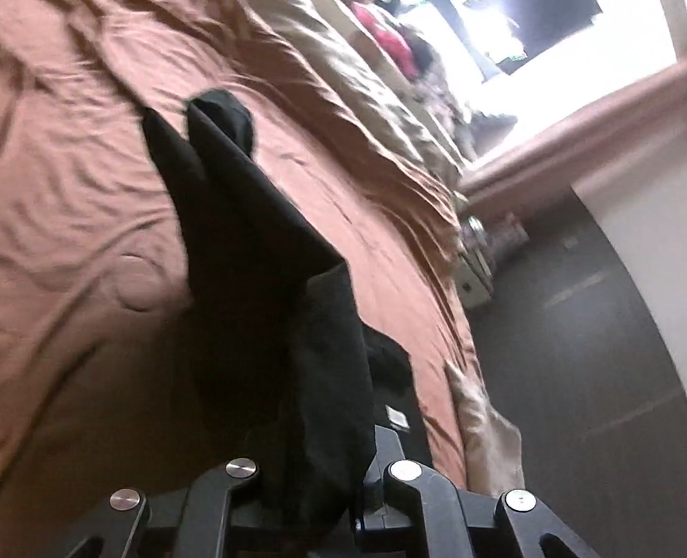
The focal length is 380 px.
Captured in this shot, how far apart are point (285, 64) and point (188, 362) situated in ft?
2.31

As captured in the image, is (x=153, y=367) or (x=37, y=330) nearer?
(x=37, y=330)

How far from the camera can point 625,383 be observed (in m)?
1.30

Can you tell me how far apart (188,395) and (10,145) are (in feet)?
0.89

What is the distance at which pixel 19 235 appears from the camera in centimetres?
20.4

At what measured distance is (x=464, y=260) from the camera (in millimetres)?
1713

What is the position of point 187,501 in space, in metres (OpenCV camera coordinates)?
(-0.032, 0.046, 0.064)

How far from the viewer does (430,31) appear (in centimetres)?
196.6

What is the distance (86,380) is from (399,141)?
1.09 metres

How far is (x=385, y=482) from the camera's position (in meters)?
0.08

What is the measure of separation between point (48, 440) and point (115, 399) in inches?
2.43

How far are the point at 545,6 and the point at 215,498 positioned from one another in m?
2.36

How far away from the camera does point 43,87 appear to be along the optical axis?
0.877 ft

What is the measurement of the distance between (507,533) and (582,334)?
6.204ft

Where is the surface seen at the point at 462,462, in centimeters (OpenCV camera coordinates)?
(22.5, 33.5, 61.9)

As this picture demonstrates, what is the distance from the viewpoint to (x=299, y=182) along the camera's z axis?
0.63 meters

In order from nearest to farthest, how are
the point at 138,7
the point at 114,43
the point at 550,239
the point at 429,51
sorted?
the point at 114,43
the point at 138,7
the point at 429,51
the point at 550,239

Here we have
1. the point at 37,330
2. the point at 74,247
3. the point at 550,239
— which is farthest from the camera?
the point at 550,239

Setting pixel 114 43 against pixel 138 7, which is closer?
pixel 114 43

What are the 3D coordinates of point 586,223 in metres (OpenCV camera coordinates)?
(1.364, -0.318, 1.795)

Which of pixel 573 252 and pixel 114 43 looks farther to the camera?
pixel 573 252

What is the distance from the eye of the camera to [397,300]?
725mm

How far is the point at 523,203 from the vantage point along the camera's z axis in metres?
1.86
